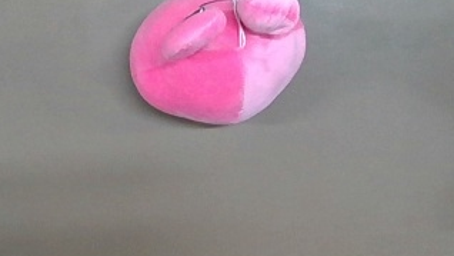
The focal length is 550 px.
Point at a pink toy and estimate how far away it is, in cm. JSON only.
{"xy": [217, 50], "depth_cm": 55.1}
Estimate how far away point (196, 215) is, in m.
0.692
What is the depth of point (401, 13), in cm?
66.2
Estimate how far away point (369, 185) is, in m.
0.690
